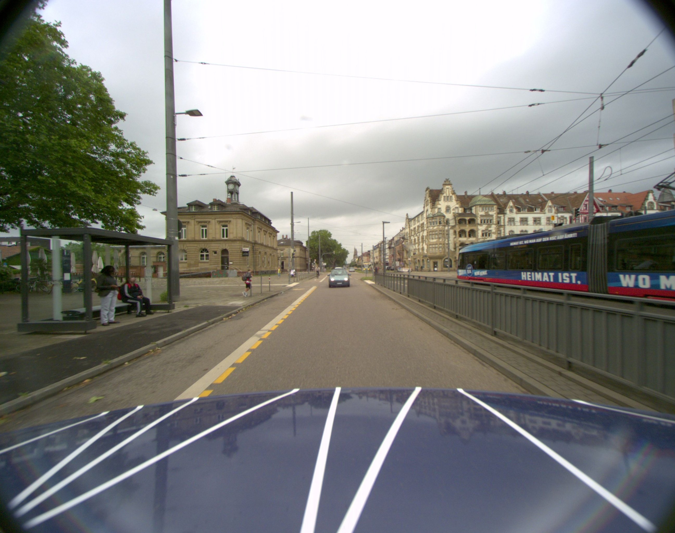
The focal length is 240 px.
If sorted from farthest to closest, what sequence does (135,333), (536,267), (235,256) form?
(235,256) → (536,267) → (135,333)

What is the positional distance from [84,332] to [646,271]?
19.2 metres

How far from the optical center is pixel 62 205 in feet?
64.8

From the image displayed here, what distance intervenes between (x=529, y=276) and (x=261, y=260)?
4065cm

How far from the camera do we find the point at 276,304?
438 inches

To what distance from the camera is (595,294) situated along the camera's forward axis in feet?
32.6

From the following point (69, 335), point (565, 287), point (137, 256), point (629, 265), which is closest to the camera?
point (69, 335)

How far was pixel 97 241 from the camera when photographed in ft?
18.4

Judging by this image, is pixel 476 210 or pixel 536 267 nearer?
pixel 536 267

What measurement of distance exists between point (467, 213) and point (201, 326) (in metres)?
71.9

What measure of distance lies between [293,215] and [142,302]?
31.4 metres

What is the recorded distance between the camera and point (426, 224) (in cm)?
7097

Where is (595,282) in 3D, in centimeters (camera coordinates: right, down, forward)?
(1075, 55, 993)

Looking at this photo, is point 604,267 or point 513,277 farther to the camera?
point 513,277

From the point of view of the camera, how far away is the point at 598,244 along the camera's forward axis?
9.90m

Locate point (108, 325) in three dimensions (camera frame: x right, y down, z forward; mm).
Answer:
(-6195, 1516, 6389)

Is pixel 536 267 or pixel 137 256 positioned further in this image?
pixel 137 256

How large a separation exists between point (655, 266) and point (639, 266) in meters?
2.44

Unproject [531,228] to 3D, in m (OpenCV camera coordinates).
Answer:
(52.56, -11.19, 64.82)

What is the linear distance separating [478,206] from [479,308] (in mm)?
69800

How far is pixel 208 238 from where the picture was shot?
3727 cm

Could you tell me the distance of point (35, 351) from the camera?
4.73 m

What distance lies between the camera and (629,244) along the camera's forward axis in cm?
869
